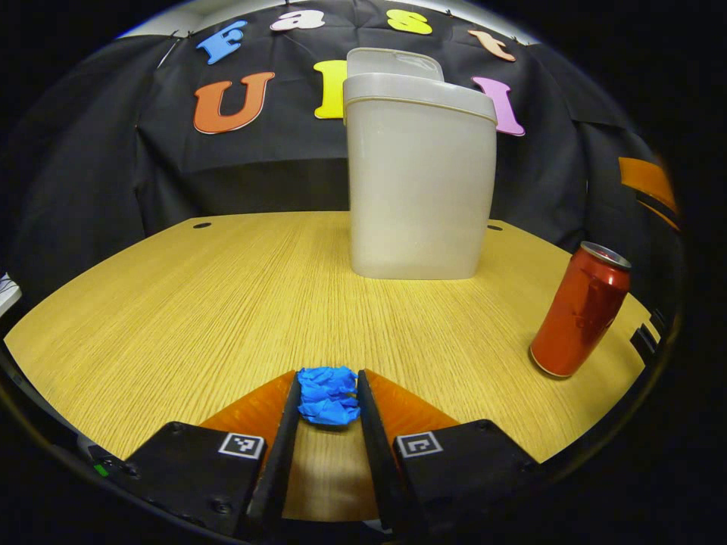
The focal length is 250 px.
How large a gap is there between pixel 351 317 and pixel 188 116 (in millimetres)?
878

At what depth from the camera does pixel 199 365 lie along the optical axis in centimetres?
14.3

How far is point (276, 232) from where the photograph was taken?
0.463 metres

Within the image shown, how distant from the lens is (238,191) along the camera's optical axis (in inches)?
23.86

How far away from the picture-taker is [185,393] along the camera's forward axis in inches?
4.56

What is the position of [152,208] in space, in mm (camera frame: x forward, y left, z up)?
(570, 717, 265)

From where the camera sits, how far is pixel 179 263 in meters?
0.306

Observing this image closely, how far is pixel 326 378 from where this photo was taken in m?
0.131

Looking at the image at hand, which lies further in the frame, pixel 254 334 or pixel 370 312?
pixel 370 312

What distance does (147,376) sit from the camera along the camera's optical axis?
115mm

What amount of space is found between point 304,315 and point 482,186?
25.9cm

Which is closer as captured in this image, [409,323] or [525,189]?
[409,323]

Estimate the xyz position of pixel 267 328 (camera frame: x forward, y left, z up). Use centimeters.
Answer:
(19.8, 8.5, -5.7)

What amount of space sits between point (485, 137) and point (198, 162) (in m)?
0.761

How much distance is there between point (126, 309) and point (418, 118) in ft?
1.363

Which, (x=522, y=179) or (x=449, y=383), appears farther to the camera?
(x=522, y=179)

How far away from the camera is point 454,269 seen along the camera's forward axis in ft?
0.988
